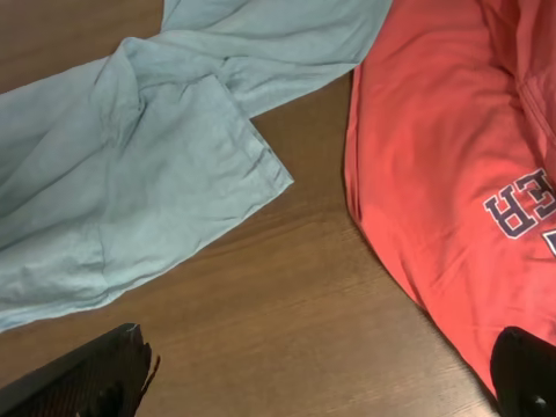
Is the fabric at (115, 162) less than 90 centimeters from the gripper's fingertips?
yes
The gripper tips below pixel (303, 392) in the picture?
no
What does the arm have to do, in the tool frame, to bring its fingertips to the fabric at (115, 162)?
left: 23.1 centimeters; down: 5.8 centimeters; forward: 33.0 centimeters
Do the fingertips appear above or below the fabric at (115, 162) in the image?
below
